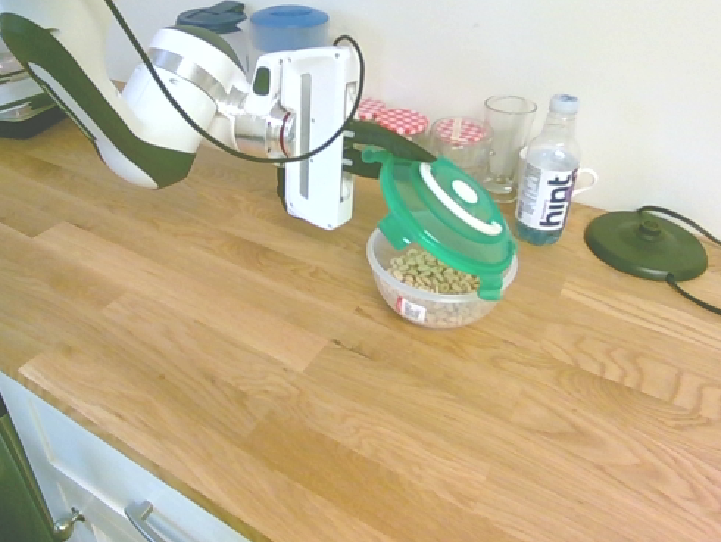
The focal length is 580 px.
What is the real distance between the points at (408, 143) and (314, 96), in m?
0.111
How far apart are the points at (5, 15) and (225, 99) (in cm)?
25.0
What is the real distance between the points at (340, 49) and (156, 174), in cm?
22.7
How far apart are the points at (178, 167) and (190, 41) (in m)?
0.130
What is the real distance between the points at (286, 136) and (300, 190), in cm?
6.9
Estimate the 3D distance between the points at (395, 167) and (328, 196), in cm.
9.0
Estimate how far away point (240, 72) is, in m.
0.658
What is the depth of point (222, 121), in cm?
66.0
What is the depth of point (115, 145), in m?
0.539
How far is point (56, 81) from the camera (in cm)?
46.0
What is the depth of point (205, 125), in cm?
61.9
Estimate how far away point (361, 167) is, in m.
0.612
